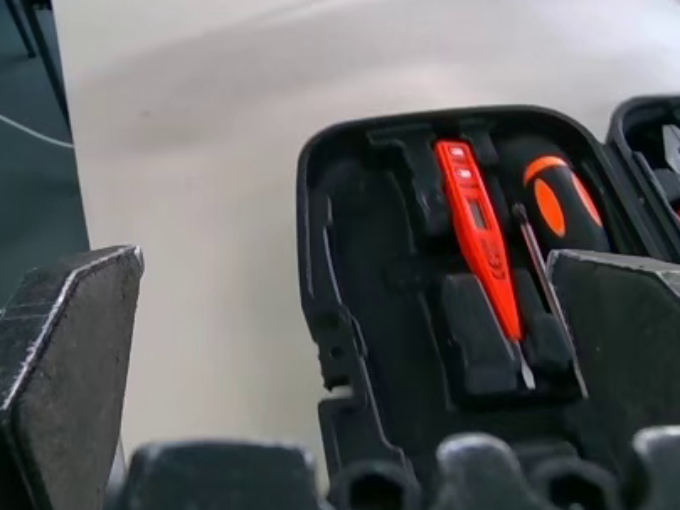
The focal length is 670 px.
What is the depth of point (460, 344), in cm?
24.2
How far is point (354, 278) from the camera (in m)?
0.269
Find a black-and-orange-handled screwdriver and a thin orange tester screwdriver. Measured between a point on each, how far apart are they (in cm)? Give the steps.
Black-and-orange-handled screwdriver: pixel (549, 209), depth ≈ 27.7 cm
Thin orange tester screwdriver: pixel (472, 228), depth ≈ 27.2 cm
Difference in the image plane ≈ 3.4 cm
Depth difference = 27.7 - 27.2 = 0.5 cm
Straight-line distance = √(difference in the image plane² + depth difference²) = √(3.4² + 0.5²) = 3.4 cm
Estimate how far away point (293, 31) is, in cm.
39.2
